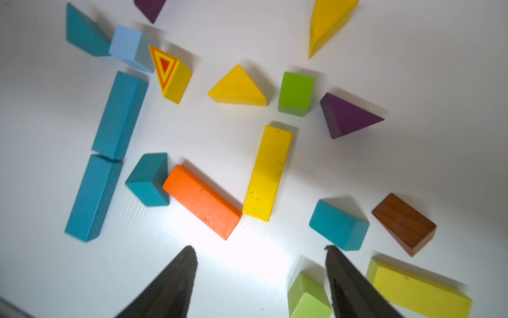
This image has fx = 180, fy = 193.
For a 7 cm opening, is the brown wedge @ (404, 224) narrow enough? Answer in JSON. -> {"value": true}
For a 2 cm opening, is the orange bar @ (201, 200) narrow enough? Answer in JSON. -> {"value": false}
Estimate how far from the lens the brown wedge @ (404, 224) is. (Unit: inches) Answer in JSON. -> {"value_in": 7}
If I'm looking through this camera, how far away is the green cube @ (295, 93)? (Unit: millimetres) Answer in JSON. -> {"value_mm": 174}
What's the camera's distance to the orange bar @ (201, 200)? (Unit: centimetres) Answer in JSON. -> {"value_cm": 19}
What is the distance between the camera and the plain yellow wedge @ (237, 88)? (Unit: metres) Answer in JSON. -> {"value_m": 0.18}
